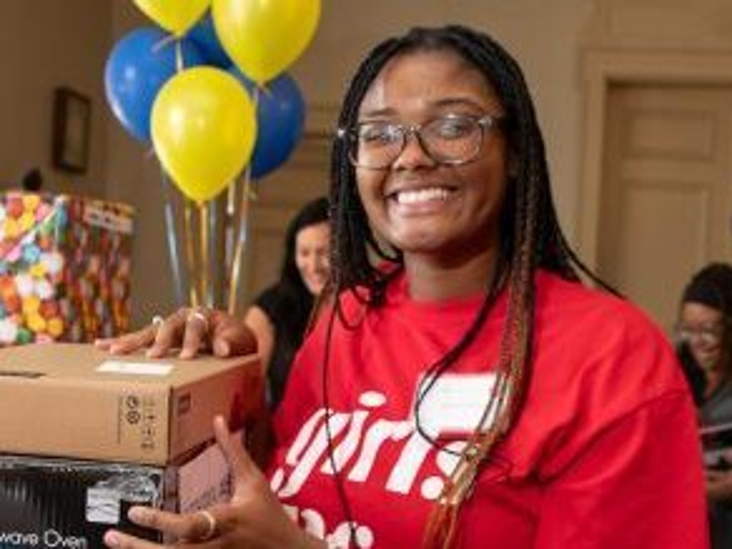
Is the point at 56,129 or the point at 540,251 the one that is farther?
the point at 56,129

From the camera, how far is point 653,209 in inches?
201

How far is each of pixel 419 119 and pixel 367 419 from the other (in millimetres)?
287

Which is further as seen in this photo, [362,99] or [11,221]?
[11,221]

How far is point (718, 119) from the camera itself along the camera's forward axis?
16.6 ft

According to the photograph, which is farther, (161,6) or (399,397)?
(161,6)

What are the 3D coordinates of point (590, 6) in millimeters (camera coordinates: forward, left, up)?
(4910, -928, 1120)

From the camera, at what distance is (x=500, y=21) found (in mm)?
4941

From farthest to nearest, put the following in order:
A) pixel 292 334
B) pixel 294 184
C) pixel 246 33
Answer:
pixel 294 184
pixel 292 334
pixel 246 33

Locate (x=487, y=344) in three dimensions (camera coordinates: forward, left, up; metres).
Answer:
(1.08, -0.11, -0.07)

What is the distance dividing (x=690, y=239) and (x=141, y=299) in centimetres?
239

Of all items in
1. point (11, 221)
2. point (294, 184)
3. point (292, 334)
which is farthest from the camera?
point (294, 184)

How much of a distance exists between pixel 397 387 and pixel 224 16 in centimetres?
121

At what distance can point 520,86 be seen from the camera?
1072 millimetres

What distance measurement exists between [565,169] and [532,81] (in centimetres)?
39

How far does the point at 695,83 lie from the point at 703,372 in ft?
9.26

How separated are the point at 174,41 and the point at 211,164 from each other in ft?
1.35

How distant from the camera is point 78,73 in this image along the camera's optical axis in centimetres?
450

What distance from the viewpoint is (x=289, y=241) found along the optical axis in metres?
2.77

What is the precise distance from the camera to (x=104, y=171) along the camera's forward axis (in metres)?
4.92

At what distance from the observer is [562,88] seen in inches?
194

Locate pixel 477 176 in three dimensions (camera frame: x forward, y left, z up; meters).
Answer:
(1.06, -0.10, 0.09)

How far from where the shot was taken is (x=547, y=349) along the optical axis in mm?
1035
